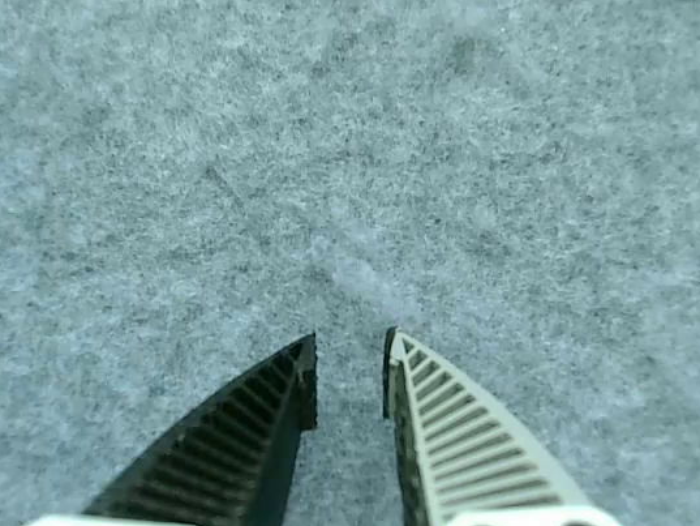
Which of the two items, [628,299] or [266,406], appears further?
[628,299]

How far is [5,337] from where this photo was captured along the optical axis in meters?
0.134

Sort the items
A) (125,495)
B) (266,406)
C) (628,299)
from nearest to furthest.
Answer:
(125,495)
(266,406)
(628,299)

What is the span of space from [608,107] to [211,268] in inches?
3.83

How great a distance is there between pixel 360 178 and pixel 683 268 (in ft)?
0.246

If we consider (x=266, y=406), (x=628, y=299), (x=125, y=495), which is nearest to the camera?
(x=125, y=495)

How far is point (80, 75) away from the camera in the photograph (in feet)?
0.455

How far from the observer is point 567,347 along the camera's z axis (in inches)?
5.15

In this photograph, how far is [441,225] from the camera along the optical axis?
0.133 metres

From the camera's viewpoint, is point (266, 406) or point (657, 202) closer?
point (266, 406)

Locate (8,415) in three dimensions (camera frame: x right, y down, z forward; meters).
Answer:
(-0.077, 0.034, 0.133)

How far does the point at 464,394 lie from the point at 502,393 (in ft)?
0.082

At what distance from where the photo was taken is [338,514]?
129mm

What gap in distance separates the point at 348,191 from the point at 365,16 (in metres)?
0.041

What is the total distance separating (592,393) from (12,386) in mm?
130

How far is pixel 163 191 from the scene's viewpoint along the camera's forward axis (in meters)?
0.136

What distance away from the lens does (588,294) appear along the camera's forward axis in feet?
0.432

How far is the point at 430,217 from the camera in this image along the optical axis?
134mm

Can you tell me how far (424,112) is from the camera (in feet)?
0.445

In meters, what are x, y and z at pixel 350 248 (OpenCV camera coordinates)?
(0.000, -0.003, 0.134)

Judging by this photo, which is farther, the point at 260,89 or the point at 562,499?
the point at 260,89

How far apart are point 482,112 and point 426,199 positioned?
0.077 feet

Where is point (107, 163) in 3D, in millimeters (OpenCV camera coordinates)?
(-56, -23, 137)
